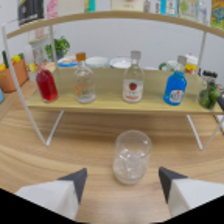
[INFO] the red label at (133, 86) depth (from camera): 237 millimeters.
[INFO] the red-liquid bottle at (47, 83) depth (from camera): 244 millimeters.
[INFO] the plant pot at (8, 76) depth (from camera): 557 millimeters.
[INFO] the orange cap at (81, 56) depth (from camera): 216 millimeters.
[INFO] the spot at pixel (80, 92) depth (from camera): 248 millimeters.
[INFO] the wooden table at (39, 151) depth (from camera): 356 millimeters.
